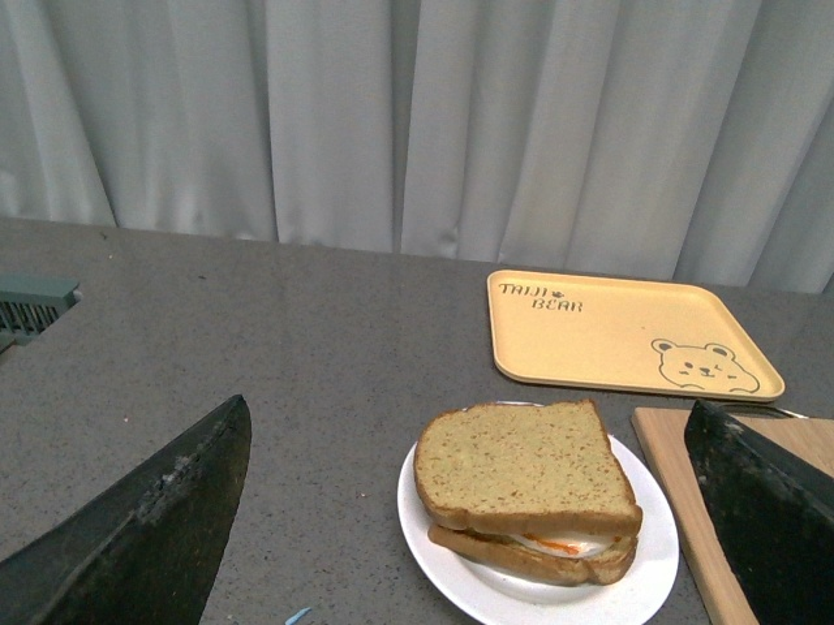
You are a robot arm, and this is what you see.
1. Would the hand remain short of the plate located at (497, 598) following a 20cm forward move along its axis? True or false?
False
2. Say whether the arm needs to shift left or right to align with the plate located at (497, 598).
Right, no doubt.
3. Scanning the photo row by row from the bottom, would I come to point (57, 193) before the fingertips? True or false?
False.
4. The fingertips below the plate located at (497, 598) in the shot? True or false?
False.
